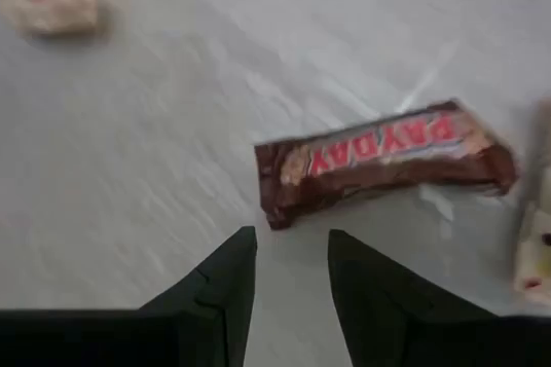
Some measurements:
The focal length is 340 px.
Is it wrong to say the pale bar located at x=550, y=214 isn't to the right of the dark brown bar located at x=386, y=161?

yes

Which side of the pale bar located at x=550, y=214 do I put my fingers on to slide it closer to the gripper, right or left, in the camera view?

right

